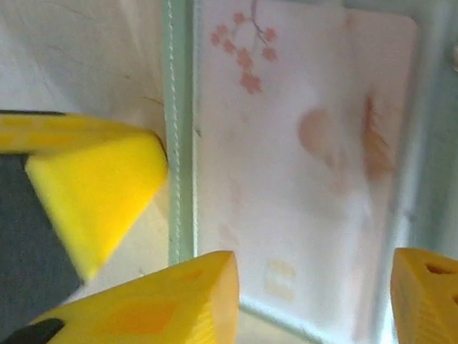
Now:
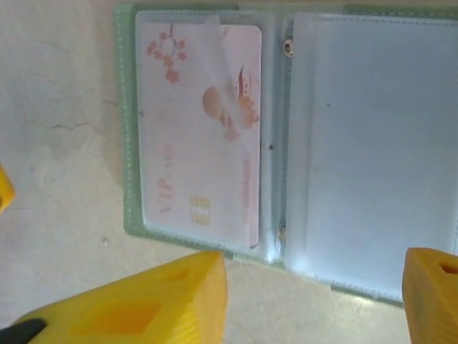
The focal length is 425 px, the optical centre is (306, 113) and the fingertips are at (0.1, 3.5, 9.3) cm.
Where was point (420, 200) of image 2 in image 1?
out of view
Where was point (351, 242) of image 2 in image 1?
out of view
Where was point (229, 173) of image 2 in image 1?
[330, 238]
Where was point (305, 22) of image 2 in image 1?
out of view
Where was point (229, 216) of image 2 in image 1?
[324, 296]
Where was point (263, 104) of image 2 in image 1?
[405, 147]
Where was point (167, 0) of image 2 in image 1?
out of view
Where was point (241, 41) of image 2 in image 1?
[378, 39]
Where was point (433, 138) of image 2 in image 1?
out of view
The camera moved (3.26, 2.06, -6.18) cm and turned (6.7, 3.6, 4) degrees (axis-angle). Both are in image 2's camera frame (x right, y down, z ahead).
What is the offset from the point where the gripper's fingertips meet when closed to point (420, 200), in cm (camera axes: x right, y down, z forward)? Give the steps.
Match in image 1: out of view, so can't triangulate
Depth by eye ~ 13.6 cm
Right of the camera = (x - centre x) * depth / focal length = (420 - 306) * 13.6 / 425 = 3.6 cm
Down from the camera = (y - centre y) * depth / focal length = (200 - 113) * 13.6 / 425 = 2.8 cm
From the fingertips = (right, down, depth) - fingertips = (3.6, 2.8, 13.6) - (0.1, 3.5, 9.3) = (3.5, -0.7, 4.3) cm
If I closed now, would that point be between the fingertips? no
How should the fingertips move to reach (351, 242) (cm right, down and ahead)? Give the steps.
Match in image 1: out of view, so can't triangulate
Depth by eye ~ 14.8 cm
Right of the camera = (x - centre x) * depth / focal length = (351 - 306) * 14.8 / 425 = 1.6 cm
Down from the camera = (y - centre y) * depth / focal length = (242 - 113) * 14.8 / 425 = 4.5 cm
From the fingertips = (right, down, depth) - fingertips = (1.6, 4.5, 14.8) - (0.1, 3.5, 9.3) = (1.5, 1.0, 5.5) cm
If I closed now, would that point be between the fingertips? no
